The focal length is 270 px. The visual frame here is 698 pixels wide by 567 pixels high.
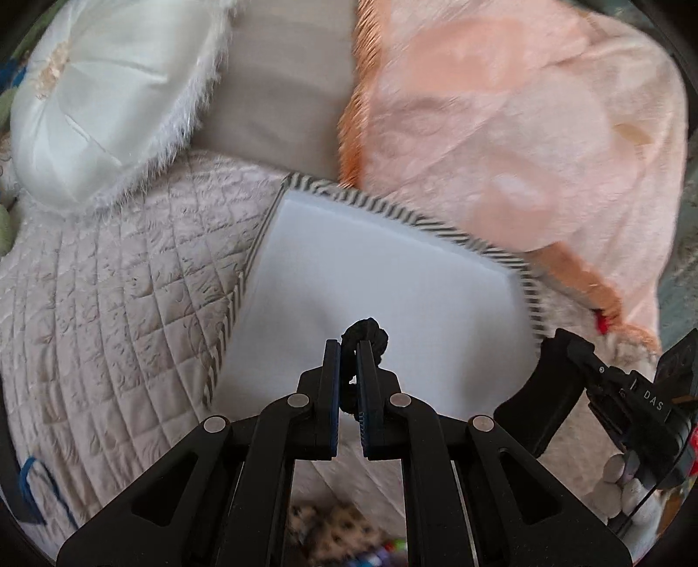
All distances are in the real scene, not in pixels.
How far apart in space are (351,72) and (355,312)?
0.839ft

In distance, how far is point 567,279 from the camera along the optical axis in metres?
0.322

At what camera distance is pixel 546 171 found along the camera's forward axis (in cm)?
22.9

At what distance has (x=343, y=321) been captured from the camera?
225mm

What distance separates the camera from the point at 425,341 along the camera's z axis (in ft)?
0.784

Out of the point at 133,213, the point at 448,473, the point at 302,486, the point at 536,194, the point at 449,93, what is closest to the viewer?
the point at 448,473

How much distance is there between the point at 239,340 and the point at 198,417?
69 mm

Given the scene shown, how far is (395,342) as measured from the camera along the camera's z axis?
230 millimetres

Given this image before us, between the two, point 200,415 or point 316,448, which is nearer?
point 316,448

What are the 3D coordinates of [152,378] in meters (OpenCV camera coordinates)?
(-0.147, 0.071, 0.158)

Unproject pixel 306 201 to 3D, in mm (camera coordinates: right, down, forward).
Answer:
(-41, -89, 273)

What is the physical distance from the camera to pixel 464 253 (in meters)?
0.310

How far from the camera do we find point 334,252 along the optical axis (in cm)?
25.8

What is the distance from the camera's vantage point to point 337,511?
0.137 meters

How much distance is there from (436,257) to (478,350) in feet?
0.382

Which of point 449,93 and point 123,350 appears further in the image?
point 449,93

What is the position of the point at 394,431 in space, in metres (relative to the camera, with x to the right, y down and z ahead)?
(0.015, 0.044, 0.072)

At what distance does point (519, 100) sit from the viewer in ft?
0.649

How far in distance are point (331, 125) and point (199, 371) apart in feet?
0.954

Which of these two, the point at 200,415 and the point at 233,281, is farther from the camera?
the point at 233,281

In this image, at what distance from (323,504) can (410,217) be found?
0.283 m

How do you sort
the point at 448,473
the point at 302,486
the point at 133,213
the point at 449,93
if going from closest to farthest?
the point at 448,473 < the point at 302,486 < the point at 449,93 < the point at 133,213

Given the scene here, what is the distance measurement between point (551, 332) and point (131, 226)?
0.562 metres
